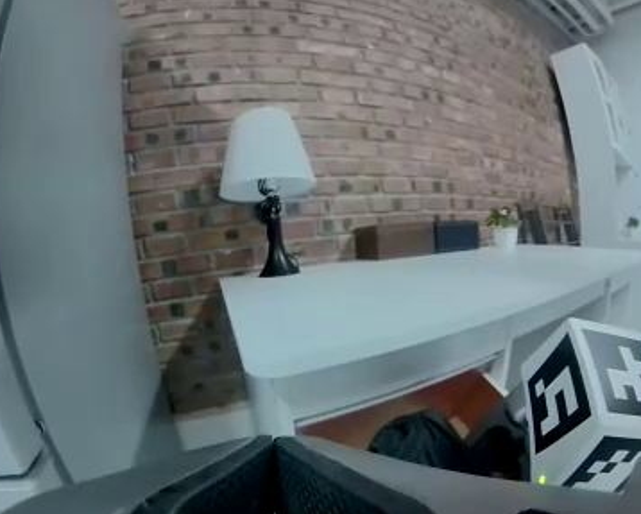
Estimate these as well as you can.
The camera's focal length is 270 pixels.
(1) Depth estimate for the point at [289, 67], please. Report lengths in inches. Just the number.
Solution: 29.9
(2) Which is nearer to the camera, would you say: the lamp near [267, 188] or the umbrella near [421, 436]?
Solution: umbrella
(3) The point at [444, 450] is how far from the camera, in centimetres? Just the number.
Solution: 18.0
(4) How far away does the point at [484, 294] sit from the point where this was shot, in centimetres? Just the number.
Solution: 27.7
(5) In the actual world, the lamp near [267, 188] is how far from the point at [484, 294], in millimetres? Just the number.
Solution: 475
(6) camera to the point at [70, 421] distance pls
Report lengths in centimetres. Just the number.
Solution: 15.5
